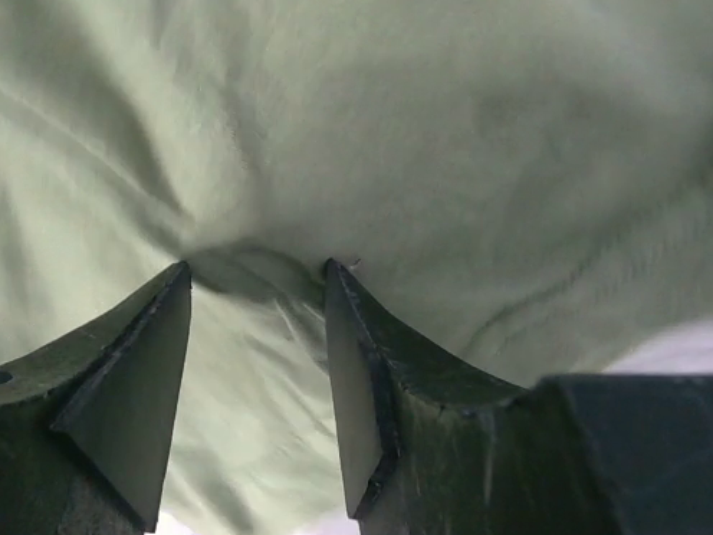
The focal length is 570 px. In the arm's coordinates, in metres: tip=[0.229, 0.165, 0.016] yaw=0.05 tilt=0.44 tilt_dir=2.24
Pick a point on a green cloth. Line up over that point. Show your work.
Green cloth: at (86, 78)
Spot straight below the gripper: (256, 276)
Gap right in the picture ≈ -0.045 m
Gap up in the picture ≈ 0.048 m
Picture right, in the arm's axes = (cos(yaw), sin(yaw)) = (cos(0.05), sin(0.05)) = (0.999, 0.050)
Picture up, in the arm's axes = (-sin(yaw), cos(yaw)) = (-0.050, 0.999)
Move = gap right × picture right + gap up × picture up = -0.045 × (0.999, 0.050) + 0.048 × (-0.050, 0.999) = (-0.047, 0.046) m
Goal = tip + move = (0.229, 0.165) + (-0.047, 0.046) = (0.182, 0.211) m
Length of the move = √((-0.047)² + 0.046²) = 0.066 m
Lined up before the move (within 0.02 m)? 0.066 ≥ 0.02, so no
